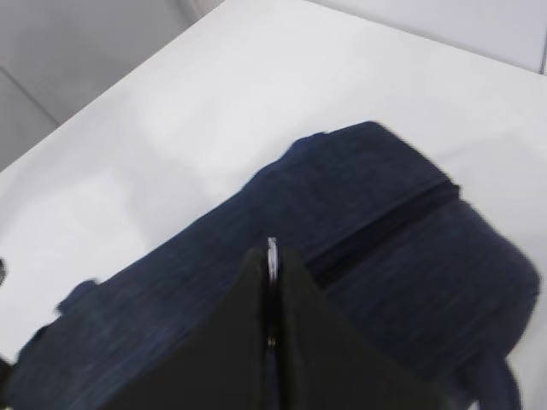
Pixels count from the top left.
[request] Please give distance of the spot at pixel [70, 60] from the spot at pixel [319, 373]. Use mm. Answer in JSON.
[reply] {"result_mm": 948}
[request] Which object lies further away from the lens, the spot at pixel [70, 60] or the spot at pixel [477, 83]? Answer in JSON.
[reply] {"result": "spot at pixel [70, 60]"}
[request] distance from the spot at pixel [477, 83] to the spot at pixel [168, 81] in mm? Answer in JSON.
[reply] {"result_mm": 439}
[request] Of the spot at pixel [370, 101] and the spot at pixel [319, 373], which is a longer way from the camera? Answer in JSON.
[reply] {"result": "spot at pixel [370, 101]"}
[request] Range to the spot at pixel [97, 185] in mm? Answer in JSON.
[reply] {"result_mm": 568}
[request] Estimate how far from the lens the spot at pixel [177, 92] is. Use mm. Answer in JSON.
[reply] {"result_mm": 633}
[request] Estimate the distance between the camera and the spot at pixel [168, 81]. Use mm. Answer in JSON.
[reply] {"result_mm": 660}
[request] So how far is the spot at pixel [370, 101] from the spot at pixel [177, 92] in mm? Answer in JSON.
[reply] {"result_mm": 300}
